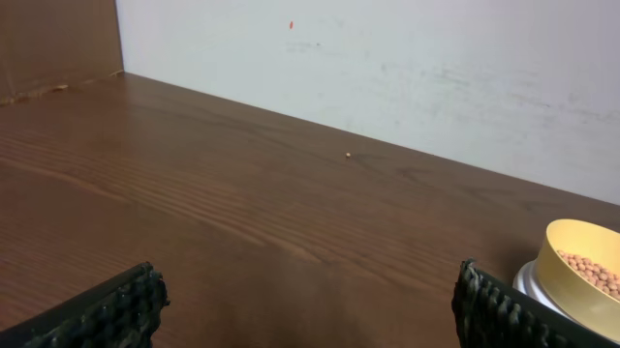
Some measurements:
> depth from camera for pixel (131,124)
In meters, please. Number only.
0.482
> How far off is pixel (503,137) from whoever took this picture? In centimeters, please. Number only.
56.3
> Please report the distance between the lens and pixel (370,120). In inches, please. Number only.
23.6
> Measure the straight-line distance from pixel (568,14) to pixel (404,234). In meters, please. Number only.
0.416
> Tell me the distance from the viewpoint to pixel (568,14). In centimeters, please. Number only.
46.1
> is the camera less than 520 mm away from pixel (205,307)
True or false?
true
